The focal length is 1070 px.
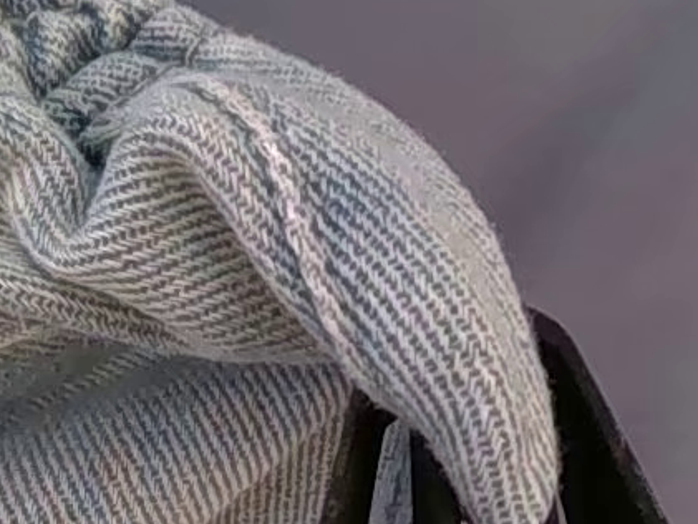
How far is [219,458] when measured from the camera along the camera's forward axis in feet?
0.45

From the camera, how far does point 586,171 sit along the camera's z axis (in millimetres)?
167

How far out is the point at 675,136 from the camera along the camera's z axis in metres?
0.17

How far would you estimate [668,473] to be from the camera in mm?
169

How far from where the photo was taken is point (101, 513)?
0.14 m

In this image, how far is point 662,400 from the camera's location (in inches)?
6.50

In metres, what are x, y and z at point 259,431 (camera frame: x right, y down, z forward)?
(-0.011, 0.022, 0.138)

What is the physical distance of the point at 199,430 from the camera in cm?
13.8

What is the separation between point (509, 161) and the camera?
0.547 feet

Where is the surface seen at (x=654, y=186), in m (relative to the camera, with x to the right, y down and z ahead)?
(0.048, -0.012, 0.167)

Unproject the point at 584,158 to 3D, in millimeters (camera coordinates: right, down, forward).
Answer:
(37, -16, 167)

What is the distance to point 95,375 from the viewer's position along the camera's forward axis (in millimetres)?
143
